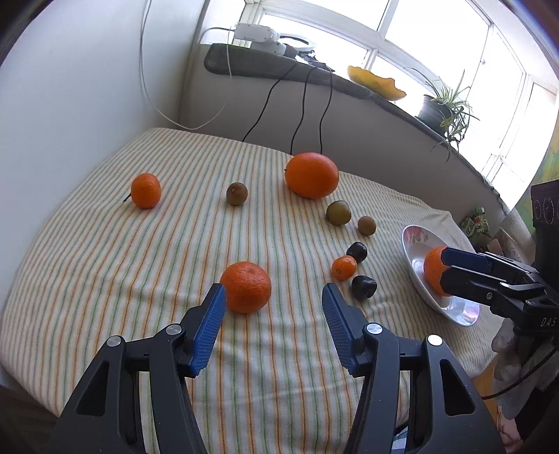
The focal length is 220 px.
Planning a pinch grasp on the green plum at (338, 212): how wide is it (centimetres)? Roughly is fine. 3 centimetres.
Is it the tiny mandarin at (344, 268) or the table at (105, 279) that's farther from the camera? The tiny mandarin.
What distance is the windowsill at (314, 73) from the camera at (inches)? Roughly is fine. 16 inches.
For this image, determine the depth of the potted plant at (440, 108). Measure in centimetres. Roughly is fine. 41 centimetres.
